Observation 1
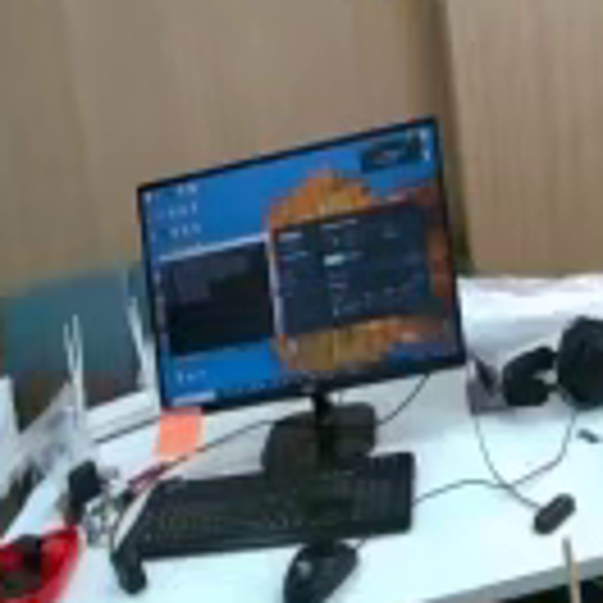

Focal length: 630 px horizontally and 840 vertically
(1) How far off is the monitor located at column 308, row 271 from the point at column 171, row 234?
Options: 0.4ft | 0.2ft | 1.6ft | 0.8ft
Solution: 0.8ft
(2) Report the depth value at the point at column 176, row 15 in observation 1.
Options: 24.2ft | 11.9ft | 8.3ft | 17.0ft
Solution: 8.3ft
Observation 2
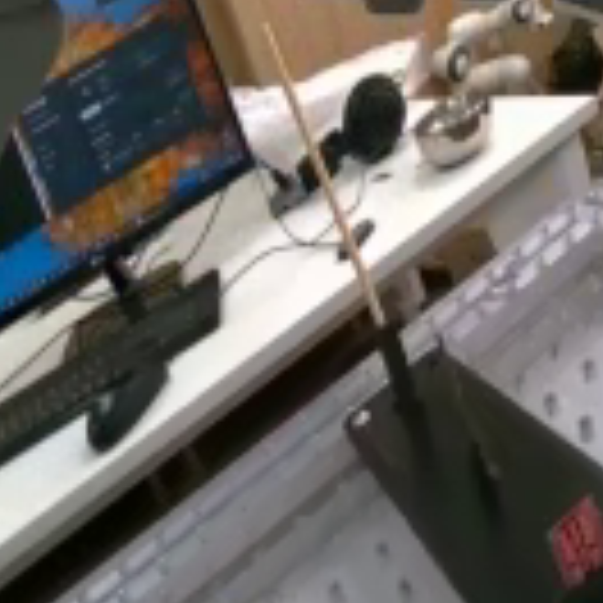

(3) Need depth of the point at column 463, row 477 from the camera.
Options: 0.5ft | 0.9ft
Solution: 0.9ft
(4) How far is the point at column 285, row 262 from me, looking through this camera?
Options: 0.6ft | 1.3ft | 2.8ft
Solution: 2.8ft
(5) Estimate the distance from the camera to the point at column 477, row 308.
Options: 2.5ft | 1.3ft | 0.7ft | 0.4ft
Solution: 1.3ft
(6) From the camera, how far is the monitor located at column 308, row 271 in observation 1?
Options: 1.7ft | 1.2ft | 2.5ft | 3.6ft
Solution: 3.6ft
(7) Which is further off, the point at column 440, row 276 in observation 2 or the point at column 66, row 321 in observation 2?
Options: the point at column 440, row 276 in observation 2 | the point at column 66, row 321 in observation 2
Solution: the point at column 440, row 276 in observation 2
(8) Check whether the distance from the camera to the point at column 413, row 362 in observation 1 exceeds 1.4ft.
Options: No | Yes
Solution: Yes
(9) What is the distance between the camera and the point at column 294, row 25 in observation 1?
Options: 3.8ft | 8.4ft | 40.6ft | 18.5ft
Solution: 8.4ft
